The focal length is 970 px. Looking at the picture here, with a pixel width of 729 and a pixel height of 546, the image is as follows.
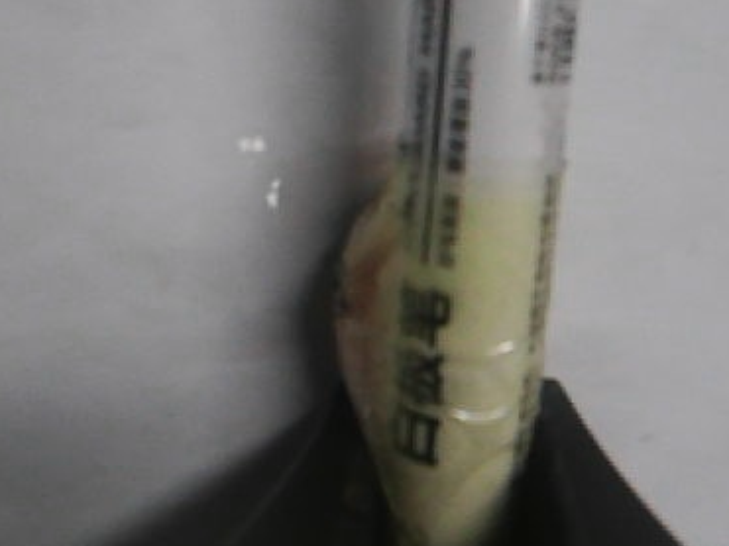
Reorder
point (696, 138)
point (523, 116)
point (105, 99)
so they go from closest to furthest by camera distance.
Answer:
point (523, 116), point (105, 99), point (696, 138)

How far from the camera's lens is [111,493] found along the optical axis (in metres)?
0.12

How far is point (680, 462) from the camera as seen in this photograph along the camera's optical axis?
0.472 ft

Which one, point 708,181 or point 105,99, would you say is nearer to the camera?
point 105,99

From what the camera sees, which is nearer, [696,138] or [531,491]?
[531,491]

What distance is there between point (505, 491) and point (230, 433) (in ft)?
0.13

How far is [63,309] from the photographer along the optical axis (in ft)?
0.38

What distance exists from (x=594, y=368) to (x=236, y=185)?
56 mm

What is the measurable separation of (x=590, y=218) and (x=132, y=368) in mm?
61

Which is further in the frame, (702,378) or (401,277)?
(702,378)

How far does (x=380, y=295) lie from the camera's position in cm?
10.1

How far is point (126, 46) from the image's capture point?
0.357 feet

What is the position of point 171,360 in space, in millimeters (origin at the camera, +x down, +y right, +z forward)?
(10, -23, 120)

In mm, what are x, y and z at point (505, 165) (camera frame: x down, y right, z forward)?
(-10, 13, 89)

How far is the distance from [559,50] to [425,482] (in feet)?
0.15

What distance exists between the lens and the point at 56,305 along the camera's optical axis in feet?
0.38

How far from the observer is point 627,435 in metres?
0.14

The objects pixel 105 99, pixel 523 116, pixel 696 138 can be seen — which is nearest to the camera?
pixel 523 116

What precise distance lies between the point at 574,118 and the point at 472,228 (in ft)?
0.14

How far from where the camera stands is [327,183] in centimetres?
11.8

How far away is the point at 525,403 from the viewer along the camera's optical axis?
0.10m

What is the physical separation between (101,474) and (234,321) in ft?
0.08

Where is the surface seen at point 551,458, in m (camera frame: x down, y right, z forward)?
(0.018, 0.018, 0.094)
